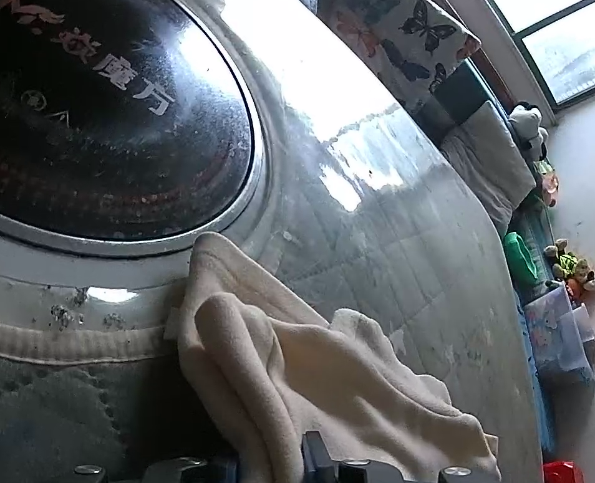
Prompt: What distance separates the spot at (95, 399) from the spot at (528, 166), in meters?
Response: 2.682 meters

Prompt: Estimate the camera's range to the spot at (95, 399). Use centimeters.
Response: 12.6 centimeters

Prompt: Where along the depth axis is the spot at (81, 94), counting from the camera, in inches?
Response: 7.3 inches

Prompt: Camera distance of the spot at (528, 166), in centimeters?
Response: 237.1 centimeters

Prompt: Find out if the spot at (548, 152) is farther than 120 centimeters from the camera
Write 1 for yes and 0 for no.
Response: 1

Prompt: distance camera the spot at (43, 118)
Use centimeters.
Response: 16.4 centimeters

